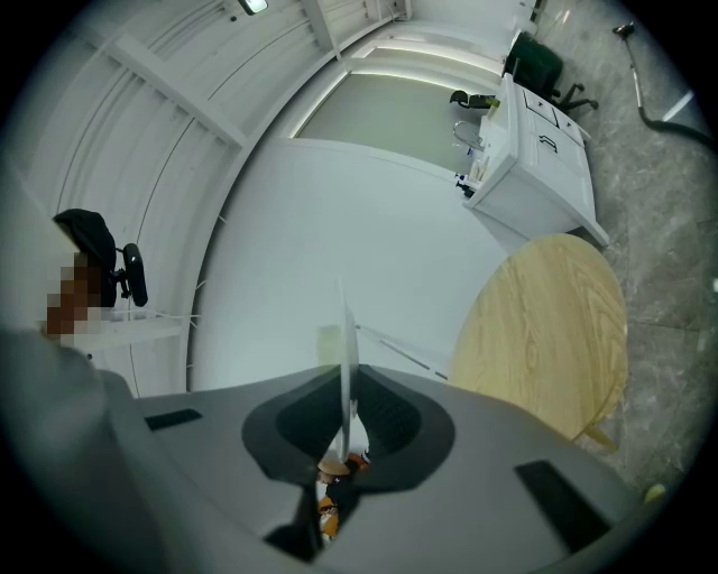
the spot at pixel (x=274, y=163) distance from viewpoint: 1.236m
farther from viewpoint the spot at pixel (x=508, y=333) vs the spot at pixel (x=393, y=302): the spot at pixel (x=393, y=302)
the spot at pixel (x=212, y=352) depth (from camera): 1.300m
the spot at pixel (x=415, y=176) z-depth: 1.008m
